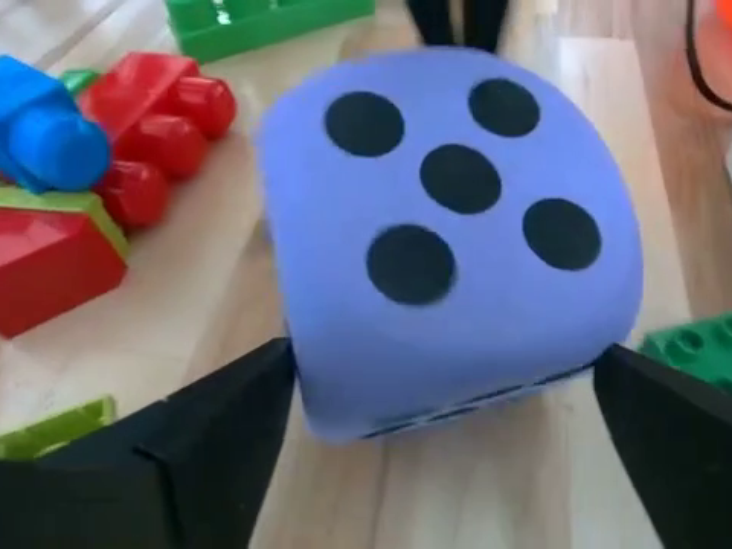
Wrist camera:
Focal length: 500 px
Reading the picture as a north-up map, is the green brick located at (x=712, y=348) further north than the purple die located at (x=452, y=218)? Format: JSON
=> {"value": "no"}
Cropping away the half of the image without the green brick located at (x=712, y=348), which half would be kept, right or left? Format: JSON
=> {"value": "right"}
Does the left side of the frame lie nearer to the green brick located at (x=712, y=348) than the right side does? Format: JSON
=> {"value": "no"}
